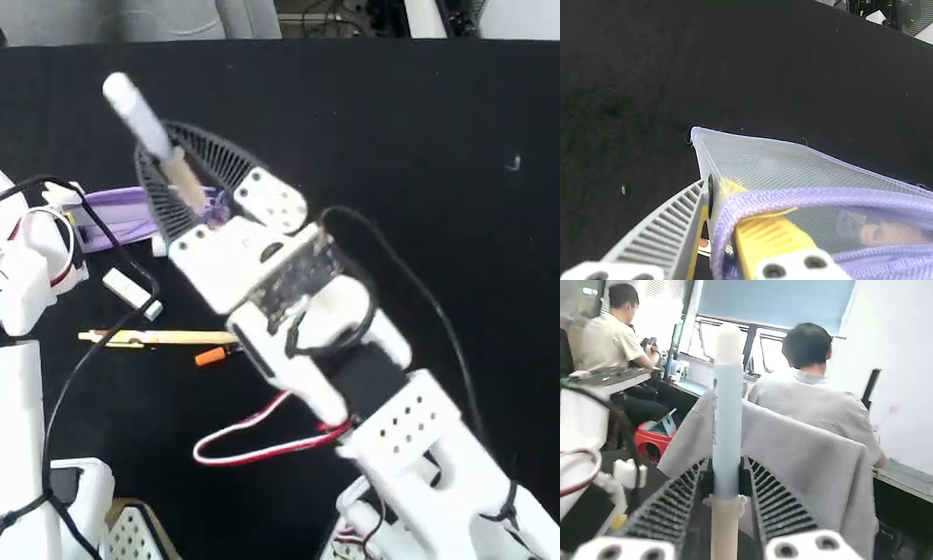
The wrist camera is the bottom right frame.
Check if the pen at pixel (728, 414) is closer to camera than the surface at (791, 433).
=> yep
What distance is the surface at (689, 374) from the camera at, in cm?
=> Close to 281.8 cm.
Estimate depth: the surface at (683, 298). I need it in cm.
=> I'd say 304.0 cm.
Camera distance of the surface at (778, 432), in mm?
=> Close to 567 mm.
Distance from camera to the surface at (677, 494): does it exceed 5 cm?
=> yep
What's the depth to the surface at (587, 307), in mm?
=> Approximately 2442 mm.
